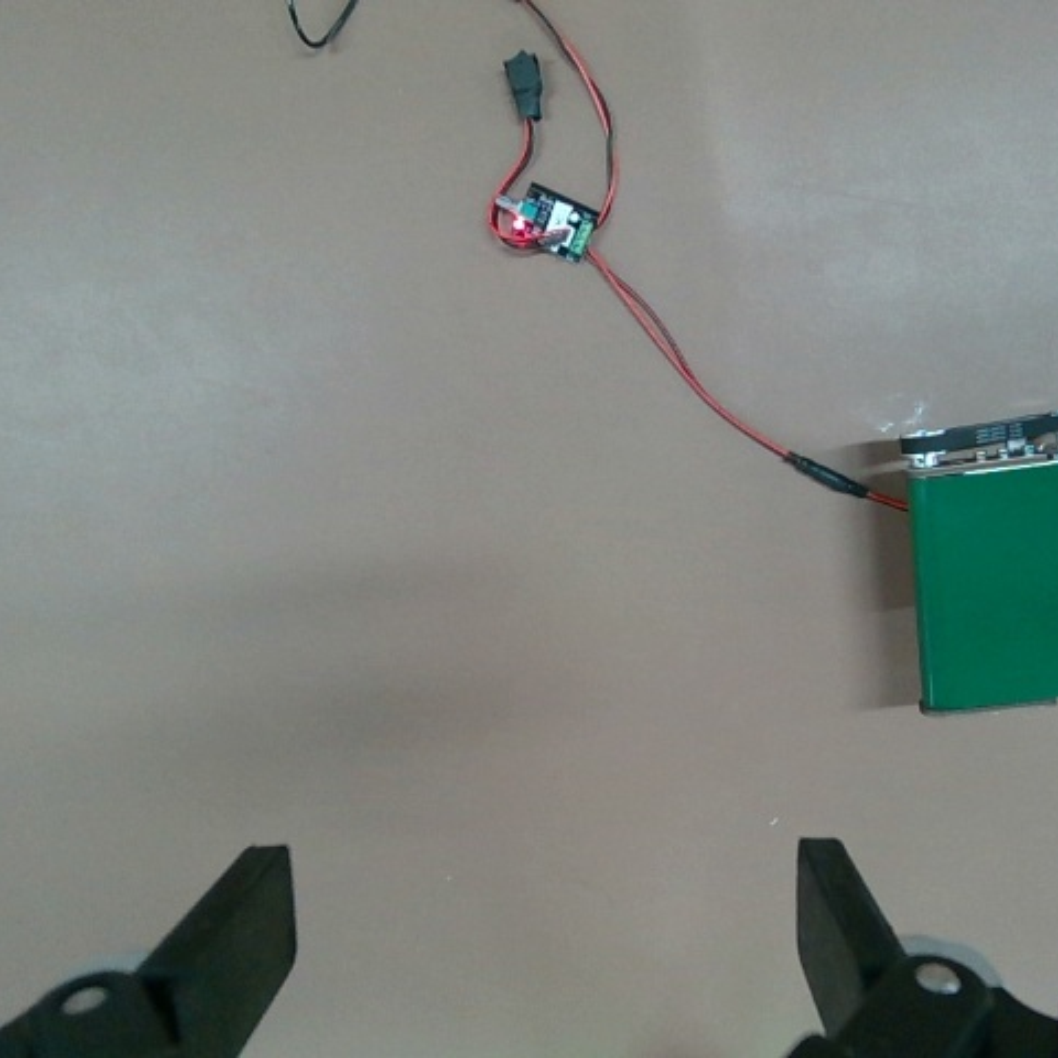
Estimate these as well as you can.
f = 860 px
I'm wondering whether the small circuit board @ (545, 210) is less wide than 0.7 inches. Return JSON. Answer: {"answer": false}
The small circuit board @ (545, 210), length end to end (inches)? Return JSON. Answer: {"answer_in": 2.0}
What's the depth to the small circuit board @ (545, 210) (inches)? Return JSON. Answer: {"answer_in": 21.5}
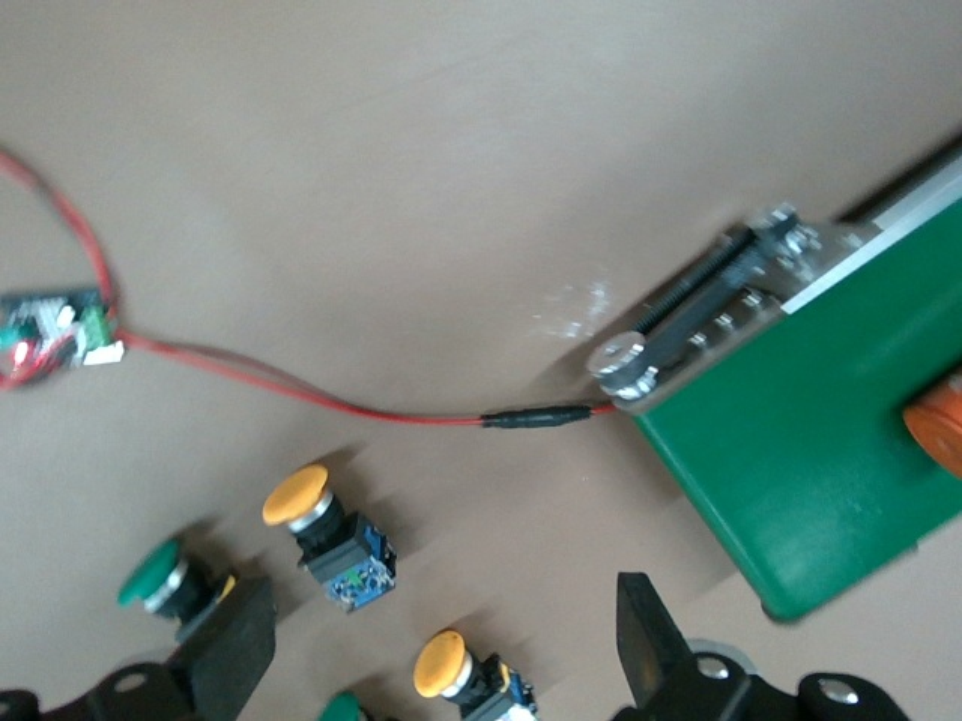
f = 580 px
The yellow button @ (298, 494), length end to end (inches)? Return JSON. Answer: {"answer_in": 1.6}
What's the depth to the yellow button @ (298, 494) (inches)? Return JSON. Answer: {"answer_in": 11.9}
